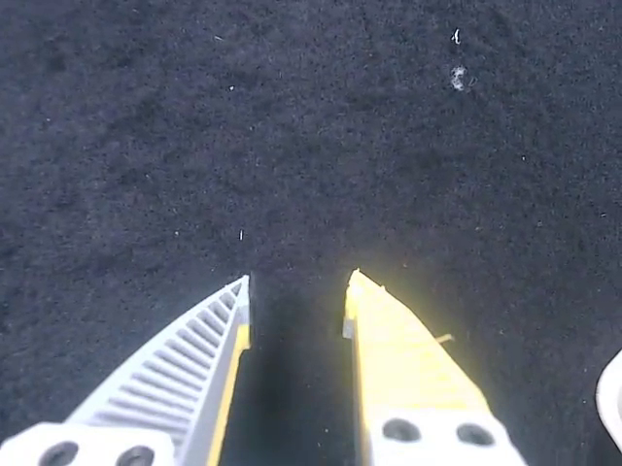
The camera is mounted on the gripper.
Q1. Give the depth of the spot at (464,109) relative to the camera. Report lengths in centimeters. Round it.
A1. ~19 cm.

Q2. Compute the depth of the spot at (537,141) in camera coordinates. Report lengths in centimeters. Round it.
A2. ~20 cm.

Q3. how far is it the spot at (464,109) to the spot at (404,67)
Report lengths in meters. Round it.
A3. ~0.03 m.

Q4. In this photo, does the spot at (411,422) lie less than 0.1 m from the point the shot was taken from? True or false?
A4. True.

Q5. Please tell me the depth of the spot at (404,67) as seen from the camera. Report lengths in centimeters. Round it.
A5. ~18 cm.

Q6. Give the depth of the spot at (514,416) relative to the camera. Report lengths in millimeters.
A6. ~182 mm.

